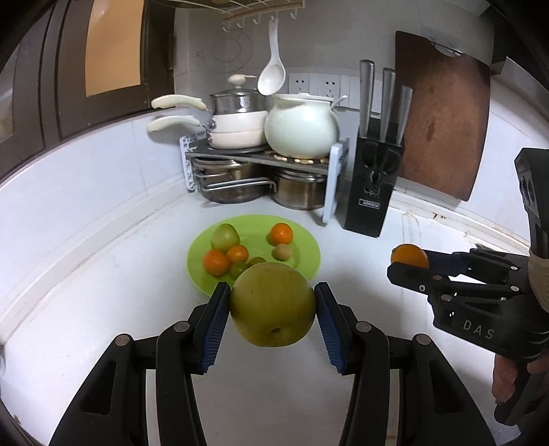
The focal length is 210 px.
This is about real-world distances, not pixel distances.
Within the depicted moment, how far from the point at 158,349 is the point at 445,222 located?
66.1 centimetres

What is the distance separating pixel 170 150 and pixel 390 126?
516mm

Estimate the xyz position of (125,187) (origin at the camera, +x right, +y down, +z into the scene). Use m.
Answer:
(-0.350, -0.106, 0.405)

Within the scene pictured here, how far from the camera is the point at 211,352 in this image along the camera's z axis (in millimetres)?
75

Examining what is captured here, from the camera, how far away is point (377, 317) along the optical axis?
0.254 metres

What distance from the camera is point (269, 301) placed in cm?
10.0

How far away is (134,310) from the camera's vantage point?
255 millimetres

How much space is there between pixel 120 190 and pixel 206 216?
22.5 centimetres

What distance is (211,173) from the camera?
467mm

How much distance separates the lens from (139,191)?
447 millimetres

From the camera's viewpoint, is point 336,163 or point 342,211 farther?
point 342,211

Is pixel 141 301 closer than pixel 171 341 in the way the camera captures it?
No

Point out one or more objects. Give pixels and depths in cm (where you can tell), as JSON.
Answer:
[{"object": "brown cutting board", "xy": [443, 117]}, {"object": "white teapot", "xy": [302, 130], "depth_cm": 34.7}, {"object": "black knife block", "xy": [372, 192], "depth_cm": 37.1}, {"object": "large yellow-green apple", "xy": [273, 304], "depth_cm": 9.9}, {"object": "green plate", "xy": [309, 257], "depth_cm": 34.0}]

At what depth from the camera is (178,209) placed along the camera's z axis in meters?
0.503

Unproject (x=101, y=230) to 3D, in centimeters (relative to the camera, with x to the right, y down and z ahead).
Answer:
(-38.4, -0.5, 35.9)

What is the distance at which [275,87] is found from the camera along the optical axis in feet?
1.287

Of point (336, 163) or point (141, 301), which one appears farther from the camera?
point (336, 163)

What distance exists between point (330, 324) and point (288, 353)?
6.75 inches
